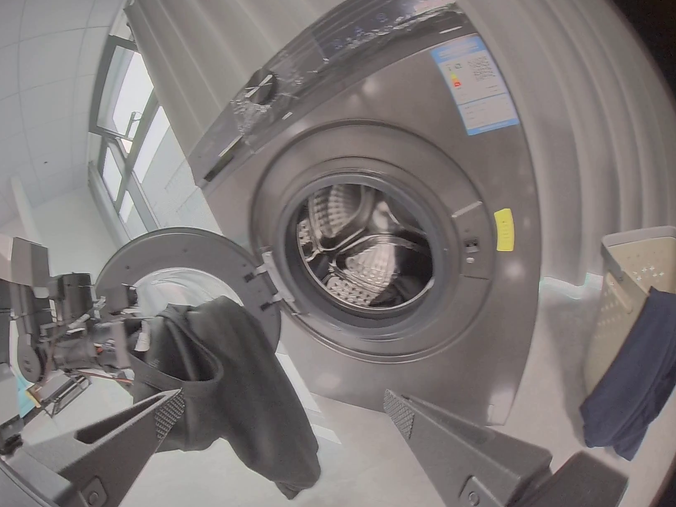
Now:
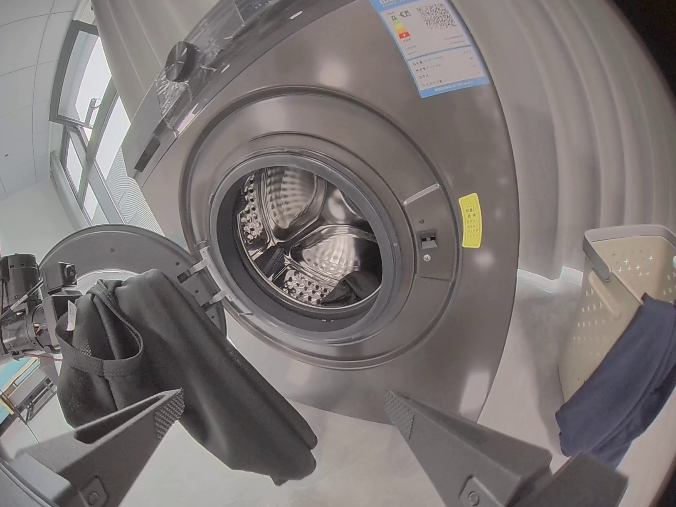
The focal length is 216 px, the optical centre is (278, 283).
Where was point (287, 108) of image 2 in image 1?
[358, 136]
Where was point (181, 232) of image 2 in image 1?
[247, 237]
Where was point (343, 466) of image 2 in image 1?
[384, 461]
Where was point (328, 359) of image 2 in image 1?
[374, 355]
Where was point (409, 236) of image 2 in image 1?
[456, 242]
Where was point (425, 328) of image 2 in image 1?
[468, 321]
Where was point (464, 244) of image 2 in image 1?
[498, 249]
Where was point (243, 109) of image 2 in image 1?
[319, 134]
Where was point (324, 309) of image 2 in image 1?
[373, 310]
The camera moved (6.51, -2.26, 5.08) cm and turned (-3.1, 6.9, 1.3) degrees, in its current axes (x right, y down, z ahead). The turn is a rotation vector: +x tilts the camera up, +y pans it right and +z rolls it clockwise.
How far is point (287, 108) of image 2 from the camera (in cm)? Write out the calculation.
Same point in image 1: (358, 136)
Lens distortion: too large to triangulate
Depth by eye ~ 19.4 cm
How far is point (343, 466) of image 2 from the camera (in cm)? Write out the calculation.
Same point in image 1: (384, 461)
Lens distortion: too large to triangulate
Depth by eye ~ 39.7 cm
